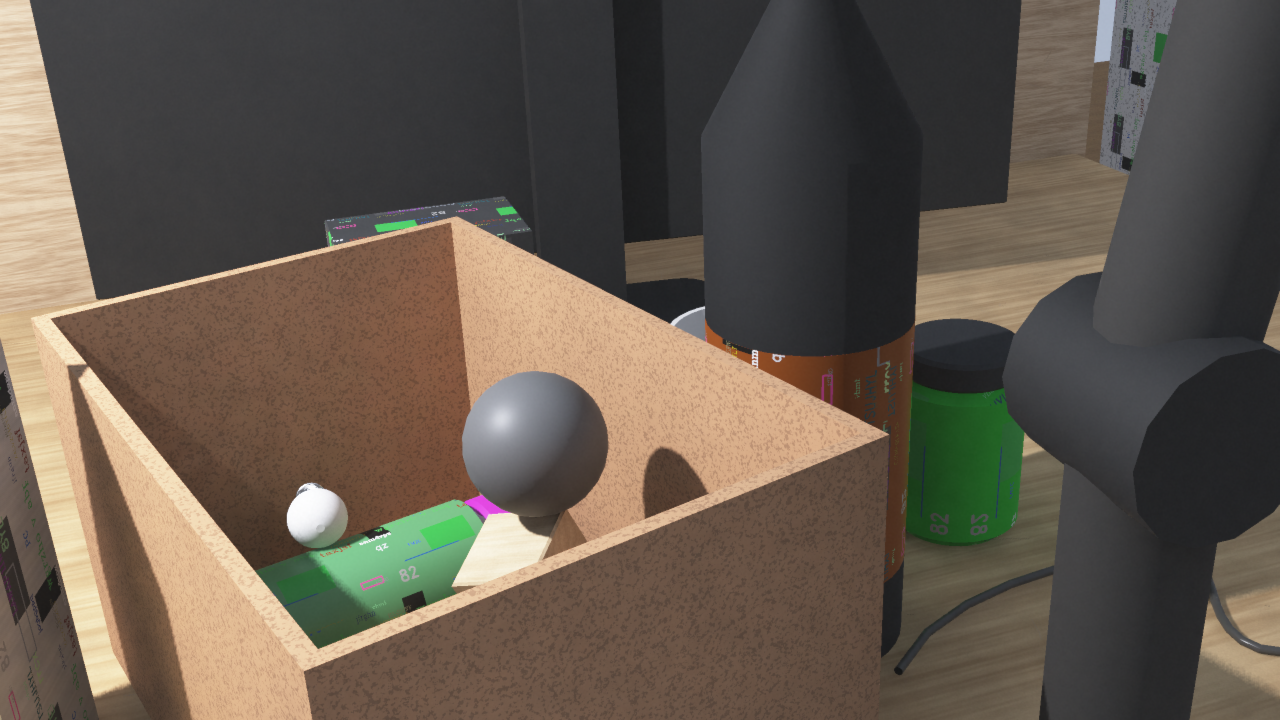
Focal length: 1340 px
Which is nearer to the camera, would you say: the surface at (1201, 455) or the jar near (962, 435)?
The surface at (1201, 455), it seems.

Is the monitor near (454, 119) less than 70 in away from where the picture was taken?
yes

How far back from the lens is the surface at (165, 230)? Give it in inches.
It's 33.2 in away.

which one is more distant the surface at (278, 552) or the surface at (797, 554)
The surface at (278, 552), I'd say.

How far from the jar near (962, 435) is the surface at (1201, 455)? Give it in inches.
It comes to 11.4 in.

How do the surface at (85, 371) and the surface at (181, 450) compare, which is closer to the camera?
It looks like the surface at (85, 371) is nearer.

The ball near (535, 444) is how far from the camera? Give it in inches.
The ball near (535, 444) sits about 19.1 in away.

